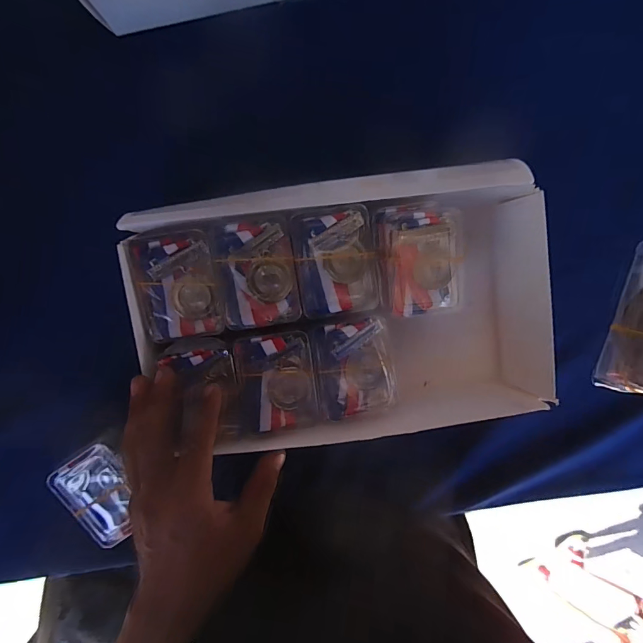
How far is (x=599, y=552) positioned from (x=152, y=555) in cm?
177.4

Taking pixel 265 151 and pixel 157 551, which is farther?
pixel 265 151

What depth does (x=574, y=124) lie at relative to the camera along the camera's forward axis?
35.3 centimetres

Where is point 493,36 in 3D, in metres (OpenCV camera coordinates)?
(0.156, -0.258, 0.346)

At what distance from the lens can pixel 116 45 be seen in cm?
53.2

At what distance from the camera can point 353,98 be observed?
0.394 meters

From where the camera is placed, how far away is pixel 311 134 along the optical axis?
0.424m

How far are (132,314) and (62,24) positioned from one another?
1.476 ft

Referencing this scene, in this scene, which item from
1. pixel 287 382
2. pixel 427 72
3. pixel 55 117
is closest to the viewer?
pixel 287 382

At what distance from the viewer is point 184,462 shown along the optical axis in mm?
250

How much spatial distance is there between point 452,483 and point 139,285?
357 millimetres

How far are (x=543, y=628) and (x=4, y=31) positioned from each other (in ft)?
7.228

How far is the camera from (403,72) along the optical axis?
0.376 m

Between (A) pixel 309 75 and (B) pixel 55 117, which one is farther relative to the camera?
(B) pixel 55 117

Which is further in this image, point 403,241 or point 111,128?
point 111,128

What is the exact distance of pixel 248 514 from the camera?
0.272 metres

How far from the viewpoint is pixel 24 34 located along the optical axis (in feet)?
1.442

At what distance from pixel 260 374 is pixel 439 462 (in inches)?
9.40

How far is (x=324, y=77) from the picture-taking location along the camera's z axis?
391 millimetres

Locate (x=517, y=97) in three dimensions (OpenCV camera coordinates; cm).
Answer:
(18.5, -21.2, 36.2)

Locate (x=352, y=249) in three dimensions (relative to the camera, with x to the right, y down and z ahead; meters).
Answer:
(0.023, -0.053, 0.284)

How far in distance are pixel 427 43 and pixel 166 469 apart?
0.426 metres

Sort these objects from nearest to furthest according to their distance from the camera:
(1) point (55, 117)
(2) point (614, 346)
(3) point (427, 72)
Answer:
1. (2) point (614, 346)
2. (3) point (427, 72)
3. (1) point (55, 117)
